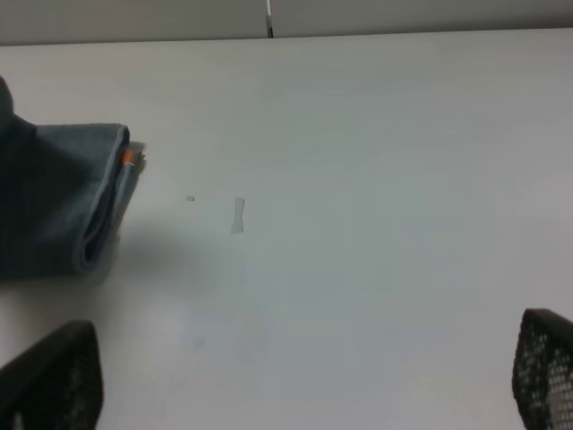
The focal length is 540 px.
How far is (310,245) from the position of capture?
464 millimetres

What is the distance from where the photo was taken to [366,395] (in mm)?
377

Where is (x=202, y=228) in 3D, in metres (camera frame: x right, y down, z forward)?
(-0.076, 0.012, 0.483)

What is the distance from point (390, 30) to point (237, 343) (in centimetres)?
43.4

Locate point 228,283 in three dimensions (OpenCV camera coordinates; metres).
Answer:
(-0.049, 0.056, 0.444)

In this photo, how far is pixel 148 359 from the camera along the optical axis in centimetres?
40.5

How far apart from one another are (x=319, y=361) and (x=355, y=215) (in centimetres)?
14.2

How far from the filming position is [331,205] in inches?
19.37

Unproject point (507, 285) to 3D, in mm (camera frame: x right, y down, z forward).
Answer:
(170, 55, 427)

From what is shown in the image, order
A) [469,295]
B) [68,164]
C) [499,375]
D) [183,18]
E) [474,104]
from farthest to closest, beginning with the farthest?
[183,18]
[474,104]
[68,164]
[469,295]
[499,375]

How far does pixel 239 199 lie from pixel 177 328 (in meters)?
0.137

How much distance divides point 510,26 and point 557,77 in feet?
0.329

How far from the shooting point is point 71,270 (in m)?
0.443

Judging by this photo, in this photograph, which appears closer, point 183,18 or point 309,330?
point 309,330

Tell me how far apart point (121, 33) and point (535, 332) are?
66.8cm

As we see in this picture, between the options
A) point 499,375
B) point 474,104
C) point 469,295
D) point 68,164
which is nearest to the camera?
point 499,375

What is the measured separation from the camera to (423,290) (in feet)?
1.406

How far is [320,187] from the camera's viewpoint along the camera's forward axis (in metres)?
0.508

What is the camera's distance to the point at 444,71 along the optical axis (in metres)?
0.611

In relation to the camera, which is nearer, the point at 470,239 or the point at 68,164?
the point at 470,239

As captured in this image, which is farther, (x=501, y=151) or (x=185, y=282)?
(x=501, y=151)

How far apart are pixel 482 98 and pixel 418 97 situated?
2.56 inches

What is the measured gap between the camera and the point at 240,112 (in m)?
0.584
